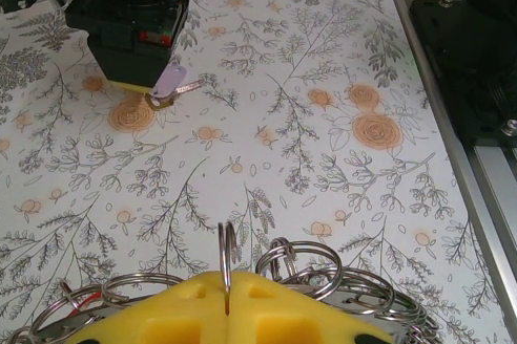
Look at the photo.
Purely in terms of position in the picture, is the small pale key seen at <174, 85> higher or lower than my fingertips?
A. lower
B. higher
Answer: B
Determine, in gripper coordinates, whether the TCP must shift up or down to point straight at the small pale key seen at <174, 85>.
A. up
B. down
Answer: B
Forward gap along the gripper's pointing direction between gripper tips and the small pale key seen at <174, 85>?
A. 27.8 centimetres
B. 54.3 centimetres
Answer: A
